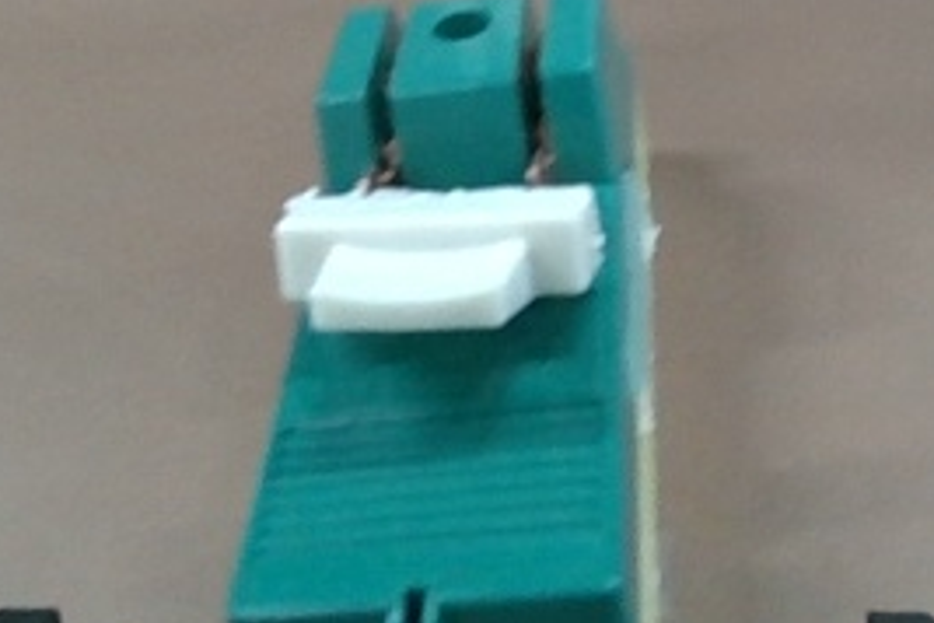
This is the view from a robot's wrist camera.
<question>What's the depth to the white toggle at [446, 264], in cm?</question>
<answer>16.6 centimetres</answer>
